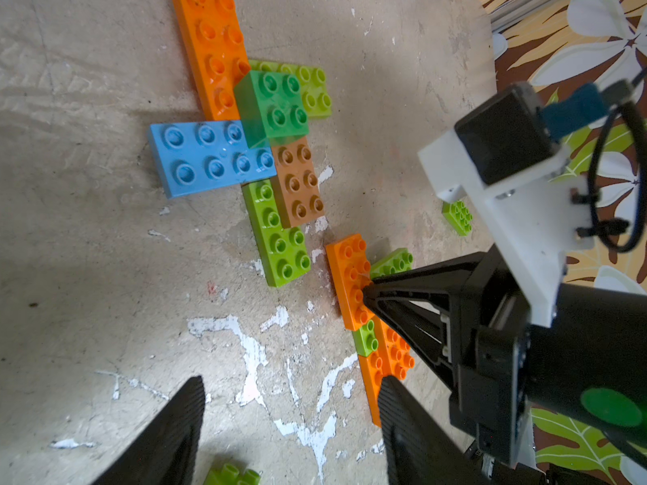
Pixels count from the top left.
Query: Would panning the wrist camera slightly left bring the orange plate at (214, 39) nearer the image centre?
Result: Yes.
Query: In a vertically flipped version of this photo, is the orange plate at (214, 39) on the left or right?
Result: Left.
